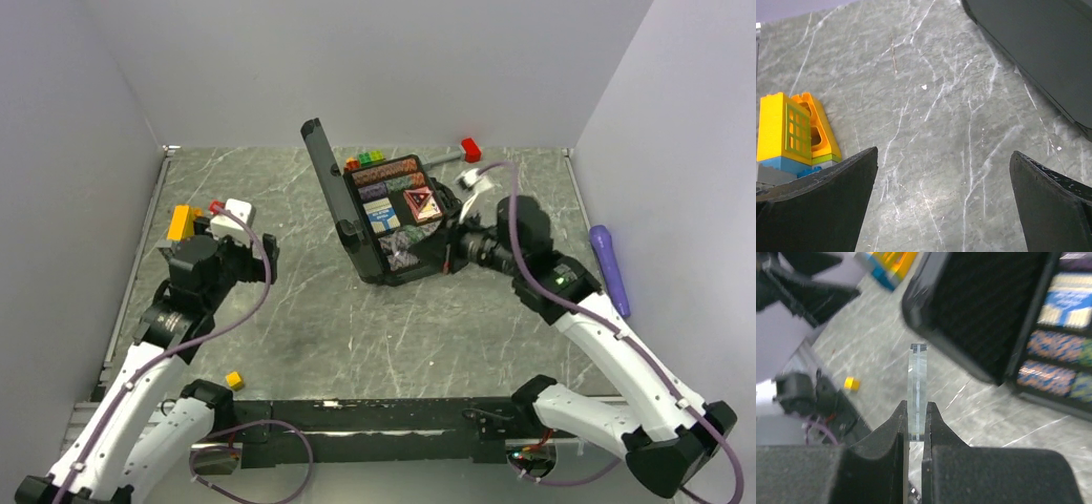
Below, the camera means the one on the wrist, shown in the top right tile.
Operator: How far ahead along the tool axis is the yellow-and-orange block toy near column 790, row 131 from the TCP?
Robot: 0.117 m.
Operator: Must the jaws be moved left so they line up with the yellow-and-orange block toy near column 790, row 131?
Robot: Yes.
